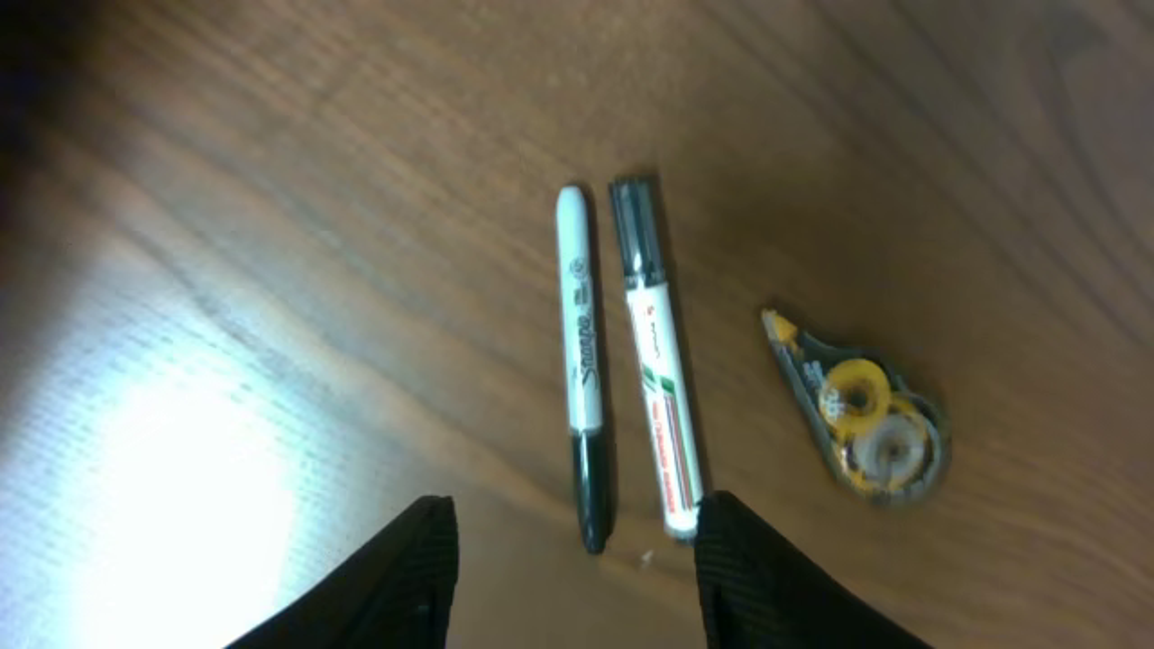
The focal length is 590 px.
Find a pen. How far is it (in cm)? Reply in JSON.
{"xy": [579, 316], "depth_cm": 20.8}
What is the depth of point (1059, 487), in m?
0.257
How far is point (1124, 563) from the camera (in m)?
0.267
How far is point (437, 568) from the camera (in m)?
0.089
